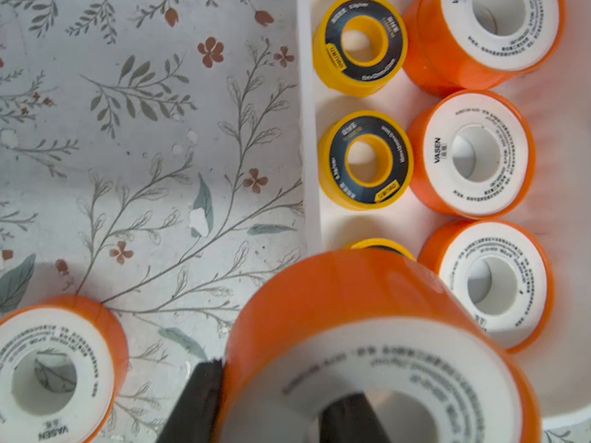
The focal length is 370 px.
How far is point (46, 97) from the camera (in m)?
0.21
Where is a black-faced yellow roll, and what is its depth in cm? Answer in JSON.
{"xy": [356, 75], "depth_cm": 21.5}
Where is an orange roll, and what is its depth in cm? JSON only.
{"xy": [34, 425], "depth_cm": 17.9}
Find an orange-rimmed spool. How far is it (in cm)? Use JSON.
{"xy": [356, 322], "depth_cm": 6.6}
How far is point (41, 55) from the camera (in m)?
0.21
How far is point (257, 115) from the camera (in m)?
0.23
